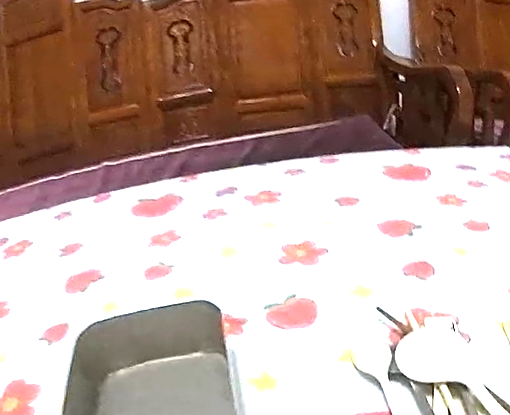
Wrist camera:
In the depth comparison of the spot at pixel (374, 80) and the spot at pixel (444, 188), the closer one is the spot at pixel (444, 188).
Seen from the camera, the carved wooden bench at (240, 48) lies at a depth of 1.38 meters.
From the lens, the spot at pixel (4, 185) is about 1.41 meters away.
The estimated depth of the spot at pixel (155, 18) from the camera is 1.36 meters.
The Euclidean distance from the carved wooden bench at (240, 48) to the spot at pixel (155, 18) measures 0.28 meters.
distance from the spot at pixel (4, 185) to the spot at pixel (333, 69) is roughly 1.08 meters
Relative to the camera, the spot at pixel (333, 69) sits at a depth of 1.40 meters.
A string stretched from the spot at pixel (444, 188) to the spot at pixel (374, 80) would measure 0.83 meters.
